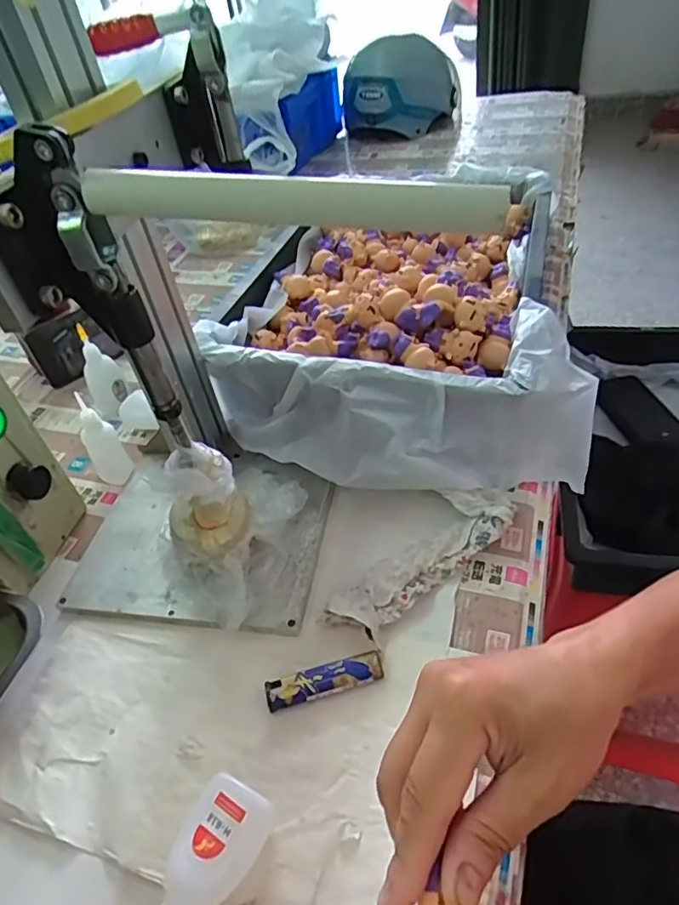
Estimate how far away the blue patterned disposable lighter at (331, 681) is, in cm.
39.3
